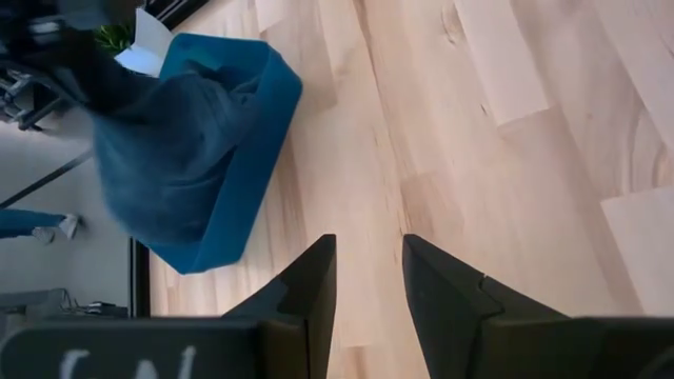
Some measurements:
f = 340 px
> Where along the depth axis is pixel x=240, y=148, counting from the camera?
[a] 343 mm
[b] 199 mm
[a]
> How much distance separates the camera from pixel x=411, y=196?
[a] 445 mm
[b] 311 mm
[b]
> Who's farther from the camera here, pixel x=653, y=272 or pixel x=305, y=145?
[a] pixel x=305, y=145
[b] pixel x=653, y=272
[a]
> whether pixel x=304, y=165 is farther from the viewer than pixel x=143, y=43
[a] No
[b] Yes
[a]
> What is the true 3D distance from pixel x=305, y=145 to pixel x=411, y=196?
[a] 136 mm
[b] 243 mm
[a]
